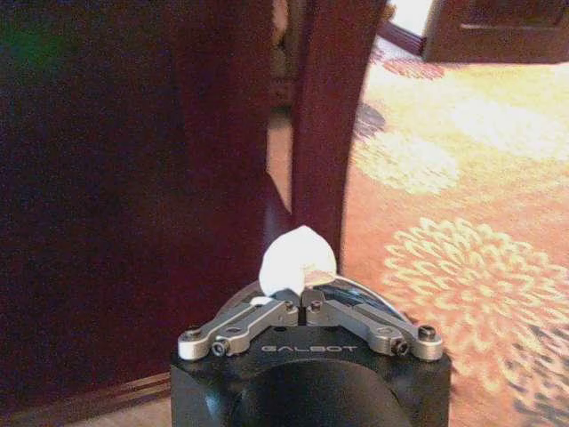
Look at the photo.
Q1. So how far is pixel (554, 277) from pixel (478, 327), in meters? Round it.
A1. 0.26

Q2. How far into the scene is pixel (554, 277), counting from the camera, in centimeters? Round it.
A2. 76

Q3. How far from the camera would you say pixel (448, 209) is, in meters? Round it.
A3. 0.91

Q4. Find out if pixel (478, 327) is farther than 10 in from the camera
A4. Yes

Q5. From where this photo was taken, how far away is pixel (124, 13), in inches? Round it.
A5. 22

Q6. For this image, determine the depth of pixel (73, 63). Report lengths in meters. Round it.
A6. 0.58

